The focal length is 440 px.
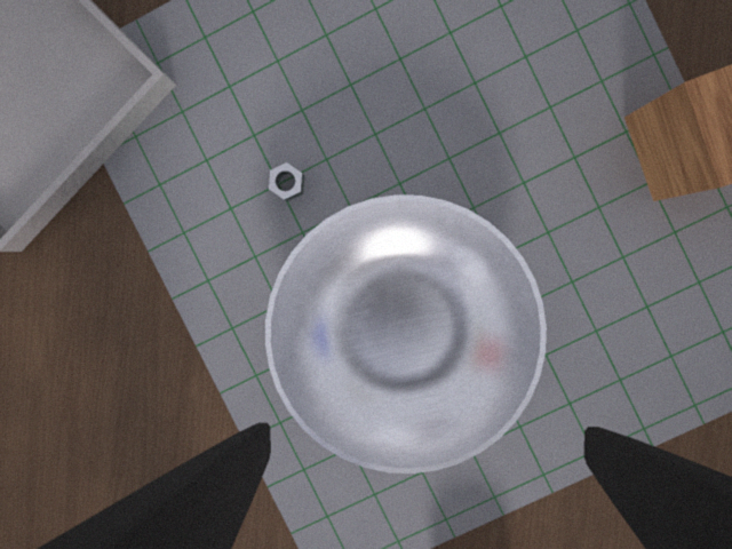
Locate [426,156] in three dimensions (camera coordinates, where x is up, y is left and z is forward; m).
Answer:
(0.073, -0.037, 0.273)

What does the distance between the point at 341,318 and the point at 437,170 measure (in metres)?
0.108

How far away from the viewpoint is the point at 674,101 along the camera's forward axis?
0.734 ft

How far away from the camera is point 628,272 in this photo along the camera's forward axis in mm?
271

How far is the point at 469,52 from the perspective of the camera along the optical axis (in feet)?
0.883

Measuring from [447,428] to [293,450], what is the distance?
0.100 m

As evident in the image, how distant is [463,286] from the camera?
10.56 inches

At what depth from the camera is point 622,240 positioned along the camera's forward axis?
270 millimetres

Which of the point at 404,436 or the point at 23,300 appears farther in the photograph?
the point at 23,300

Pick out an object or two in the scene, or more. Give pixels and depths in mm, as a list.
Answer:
- cube (686, 136): 224 mm
- bowl (405, 334): 273 mm
- nut (279, 174): 270 mm

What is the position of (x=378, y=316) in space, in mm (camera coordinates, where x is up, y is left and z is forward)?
(-26, -7, 274)

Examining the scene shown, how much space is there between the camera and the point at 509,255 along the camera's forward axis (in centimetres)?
23.7

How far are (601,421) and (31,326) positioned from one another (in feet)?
1.208

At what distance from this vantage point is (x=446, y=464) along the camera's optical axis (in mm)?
240

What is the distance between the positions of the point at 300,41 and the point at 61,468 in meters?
0.315

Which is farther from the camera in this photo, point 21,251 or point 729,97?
point 21,251

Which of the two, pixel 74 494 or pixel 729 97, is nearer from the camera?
pixel 729 97

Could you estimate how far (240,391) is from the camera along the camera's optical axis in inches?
11.15
